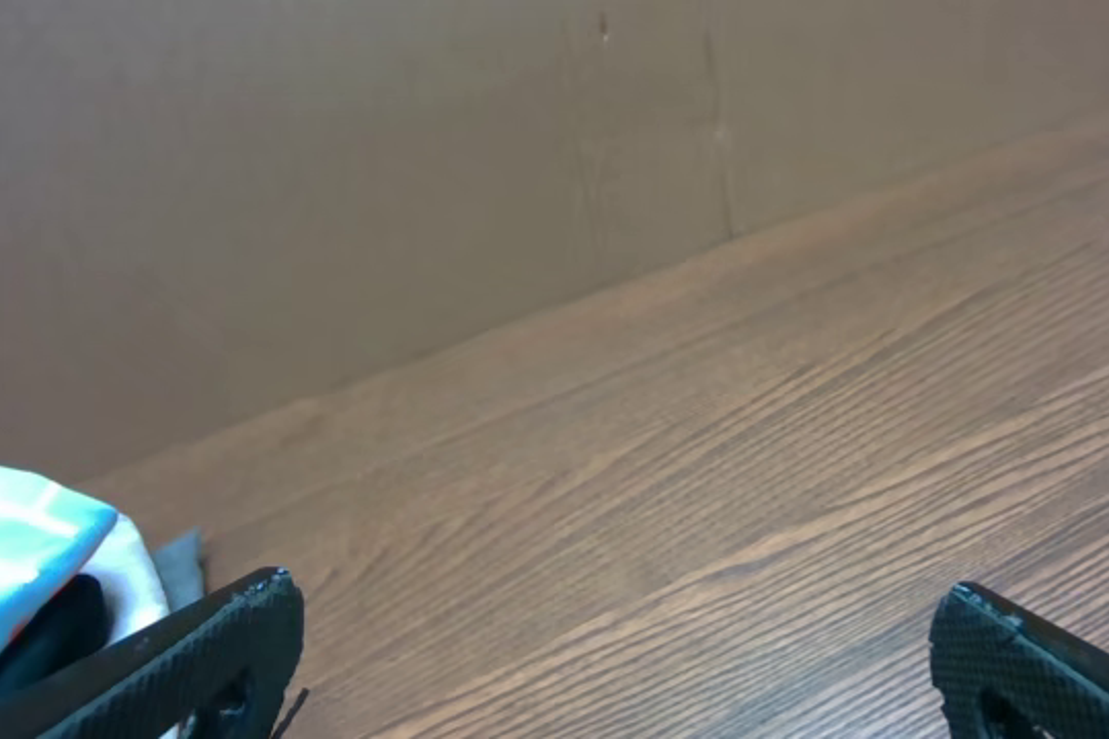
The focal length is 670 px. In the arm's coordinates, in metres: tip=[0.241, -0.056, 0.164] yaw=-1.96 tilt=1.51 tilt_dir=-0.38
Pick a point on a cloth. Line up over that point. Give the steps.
Cloth: pixel (37, 526)
Going straight down, the gripper lands: below the image
Error right in the image ≈ -0.264 m
Error up in the image ≈ 0.141 m
Image right, in the arm's axes = (cos(yaw), sin(yaw)) = (cos(-1.96), sin(-1.96)) = (-0.379, -0.925)
Image up, in the arm's axes = (-sin(yaw), cos(yaw)) = (0.925, -0.379)
Move = error right × image right + error up × image up = -0.264 × (-0.379, -0.925) + 0.141 × (0.925, -0.379) = (0.230, 0.191) m
Target = tip + move = (0.241, -0.056) + (0.230, 0.191) = (0.471, 0.135) m
Length of the move = √(0.230² + 0.191²) = 0.299 m
Lined up to begin with (within 0.02 m)? 0.299 ≥ 0.02, so no
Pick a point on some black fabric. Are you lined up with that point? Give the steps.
Black fabric: pixel (66, 635)
Going straight down, the gripper lands: below the image
Error right in the image ≈ -0.266 m
Error up in the image ≈ 0.122 m
Image right, in the arm's axes = (cos(yaw), sin(yaw)) = (cos(-1.96), sin(-1.96)) = (-0.379, -0.925)
Image up, in the arm's axes = (-sin(yaw), cos(yaw)) = (0.925, -0.379)
Move = error right × image right + error up × image up = -0.266 × (-0.379, -0.925) + 0.122 × (0.925, -0.379) = (0.214, 0.200) m
Target = tip + move = (0.241, -0.056) + (0.214, 0.200) = (0.455, 0.144) m
Length of the move = √(0.214² + 0.200²) = 0.293 m
Lined up (within 0.02 m)? 0.293 ≥ 0.02, so no
